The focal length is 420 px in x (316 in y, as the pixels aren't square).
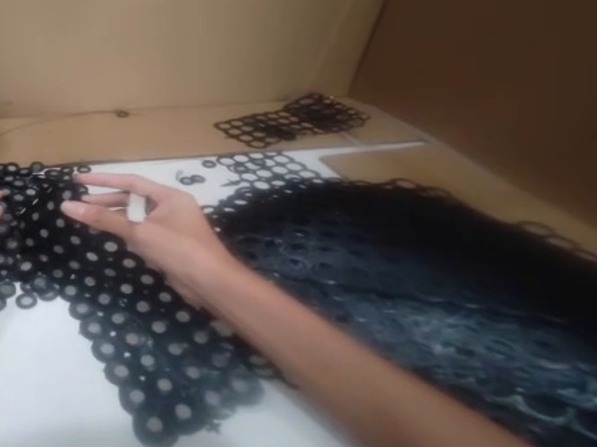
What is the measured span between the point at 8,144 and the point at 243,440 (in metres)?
0.48

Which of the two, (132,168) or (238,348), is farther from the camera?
(132,168)

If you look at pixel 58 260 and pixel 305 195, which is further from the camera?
pixel 305 195

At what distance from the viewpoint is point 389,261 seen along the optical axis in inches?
18.10

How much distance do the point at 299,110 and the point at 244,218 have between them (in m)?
0.35

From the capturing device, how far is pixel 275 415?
343 millimetres

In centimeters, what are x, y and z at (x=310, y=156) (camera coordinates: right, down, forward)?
(2.0, -12.1, 65.0)

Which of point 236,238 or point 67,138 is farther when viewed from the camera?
point 67,138

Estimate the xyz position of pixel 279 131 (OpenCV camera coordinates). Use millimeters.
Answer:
(-17, -180, 678)

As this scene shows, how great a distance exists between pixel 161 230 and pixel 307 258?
0.17 meters

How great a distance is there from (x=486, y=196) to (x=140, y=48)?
0.49 meters

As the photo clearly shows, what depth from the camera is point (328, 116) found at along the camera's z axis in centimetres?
74.8

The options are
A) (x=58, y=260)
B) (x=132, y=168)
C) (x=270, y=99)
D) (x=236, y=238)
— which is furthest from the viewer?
(x=270, y=99)

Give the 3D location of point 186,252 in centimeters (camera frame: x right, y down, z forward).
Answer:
(-7.0, 3.0, 31.0)

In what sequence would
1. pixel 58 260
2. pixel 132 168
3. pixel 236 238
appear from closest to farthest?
pixel 58 260 → pixel 236 238 → pixel 132 168

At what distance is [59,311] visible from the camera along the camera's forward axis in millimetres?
332

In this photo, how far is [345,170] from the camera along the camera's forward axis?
64.6 centimetres

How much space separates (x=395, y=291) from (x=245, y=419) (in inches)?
7.05

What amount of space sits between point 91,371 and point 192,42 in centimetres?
54.1

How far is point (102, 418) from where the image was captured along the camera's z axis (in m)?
0.29

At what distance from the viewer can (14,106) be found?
504 mm

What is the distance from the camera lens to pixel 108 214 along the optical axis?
30.7 centimetres

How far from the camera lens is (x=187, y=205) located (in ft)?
1.10
